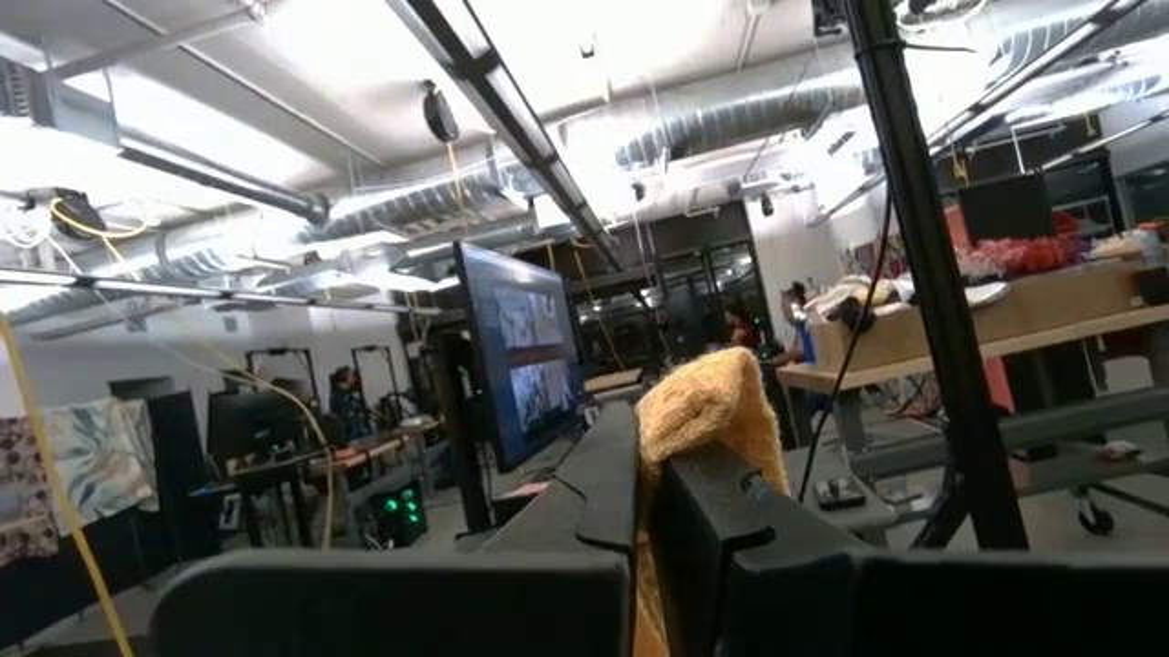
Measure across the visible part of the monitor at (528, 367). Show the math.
Physical size: about 40.0 cm
Endpoints: (507, 257), (543, 441)
Size in pixels = sqrt((543 - 507)^2 + (441 - 257)^2) = 187 px
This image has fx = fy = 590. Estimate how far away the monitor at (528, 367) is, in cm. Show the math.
Distance from the camera = focal length * physical size / size in pixels = 590 * 40.0 / 187 = 126.2 cm
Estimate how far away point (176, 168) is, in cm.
350.0
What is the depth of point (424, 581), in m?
0.04
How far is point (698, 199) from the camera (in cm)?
598.6
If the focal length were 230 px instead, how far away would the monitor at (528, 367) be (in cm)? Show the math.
Distance from the camera = focal length * physical size / size in pixels = 230 * 40.0 / 187 = 49.2 cm
